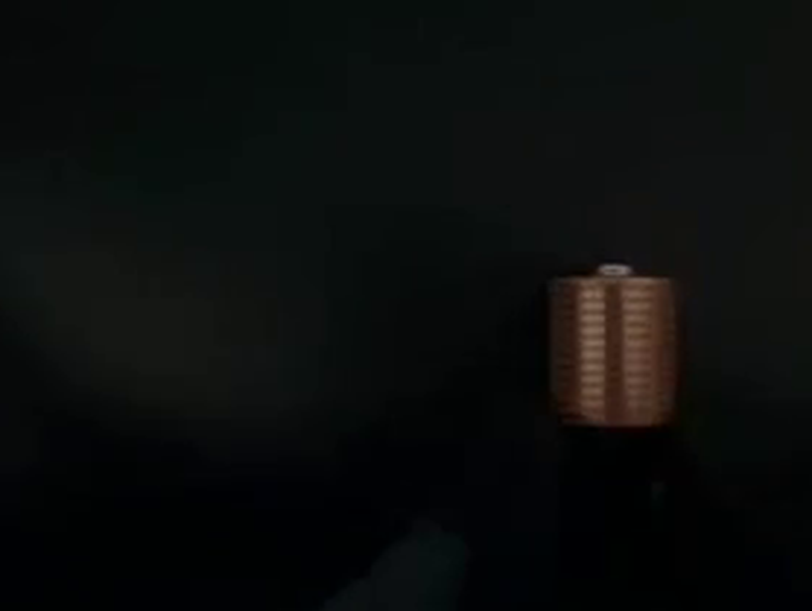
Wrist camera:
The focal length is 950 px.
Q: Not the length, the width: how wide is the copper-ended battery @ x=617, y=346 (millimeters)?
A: Approximately 13 mm.
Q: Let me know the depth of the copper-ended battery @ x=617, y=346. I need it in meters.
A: About 0.096 m.
